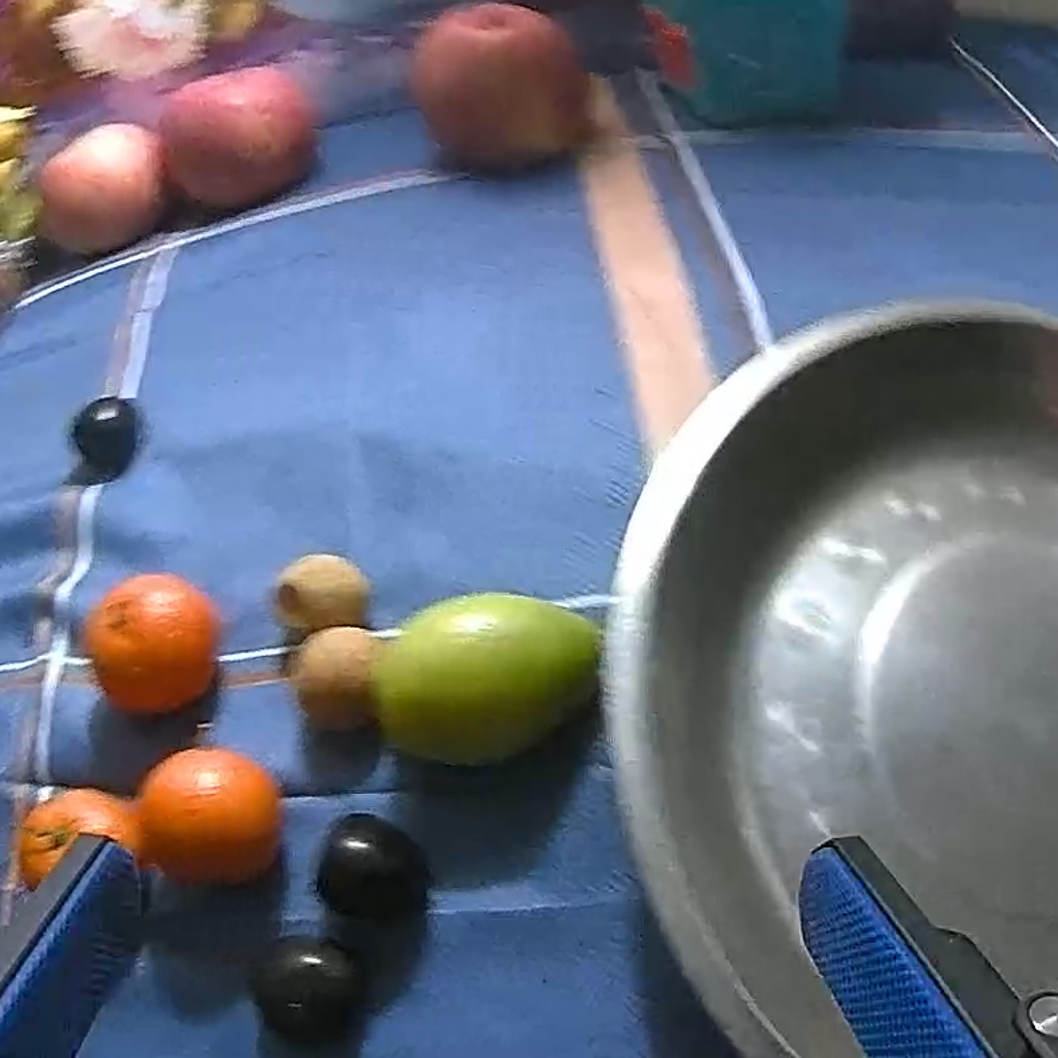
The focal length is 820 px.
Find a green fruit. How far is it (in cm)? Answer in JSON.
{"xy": [478, 680], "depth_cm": 18.2}
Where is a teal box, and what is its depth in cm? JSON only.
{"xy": [746, 20], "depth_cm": 26.5}
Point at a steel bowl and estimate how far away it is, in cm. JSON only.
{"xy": [970, 589], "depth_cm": 19.5}
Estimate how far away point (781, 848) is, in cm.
17.6
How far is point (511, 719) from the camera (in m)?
0.18
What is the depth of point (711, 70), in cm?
29.2
